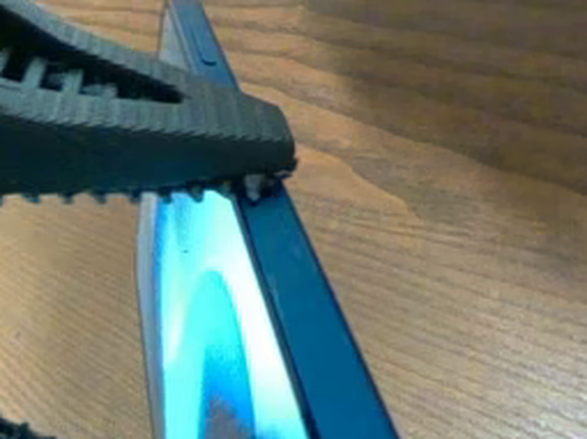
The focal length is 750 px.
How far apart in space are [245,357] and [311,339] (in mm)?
16

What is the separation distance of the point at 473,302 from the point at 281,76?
0.117 metres

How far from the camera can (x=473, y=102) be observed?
0.775 ft

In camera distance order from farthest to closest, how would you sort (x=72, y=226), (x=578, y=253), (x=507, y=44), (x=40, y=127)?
(x=72, y=226)
(x=507, y=44)
(x=578, y=253)
(x=40, y=127)

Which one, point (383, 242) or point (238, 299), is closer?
point (238, 299)

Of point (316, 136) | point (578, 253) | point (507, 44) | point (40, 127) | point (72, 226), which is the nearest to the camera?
point (40, 127)

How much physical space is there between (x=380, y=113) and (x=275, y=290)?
0.191 meters

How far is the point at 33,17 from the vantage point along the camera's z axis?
90 millimetres

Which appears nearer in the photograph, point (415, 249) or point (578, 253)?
point (578, 253)

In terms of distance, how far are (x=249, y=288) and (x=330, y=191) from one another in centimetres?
18.8

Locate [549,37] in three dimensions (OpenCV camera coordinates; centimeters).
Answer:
(7.2, -5.2, 22.5)

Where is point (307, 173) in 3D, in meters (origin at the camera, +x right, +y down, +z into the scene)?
(0.004, -0.017, 0.275)

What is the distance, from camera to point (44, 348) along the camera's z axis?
36.5 centimetres

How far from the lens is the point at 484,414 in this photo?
217 mm

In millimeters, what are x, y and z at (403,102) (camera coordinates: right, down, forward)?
(35, -38, 253)

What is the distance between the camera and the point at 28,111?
6.9cm

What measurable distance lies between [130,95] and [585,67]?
16.3cm

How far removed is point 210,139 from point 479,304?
16.0 cm

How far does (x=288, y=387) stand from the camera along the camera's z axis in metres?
0.068

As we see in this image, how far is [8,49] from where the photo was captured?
0.090 meters

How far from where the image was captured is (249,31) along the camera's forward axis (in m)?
0.306

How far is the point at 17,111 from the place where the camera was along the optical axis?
6.8cm

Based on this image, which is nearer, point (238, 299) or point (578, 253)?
point (238, 299)
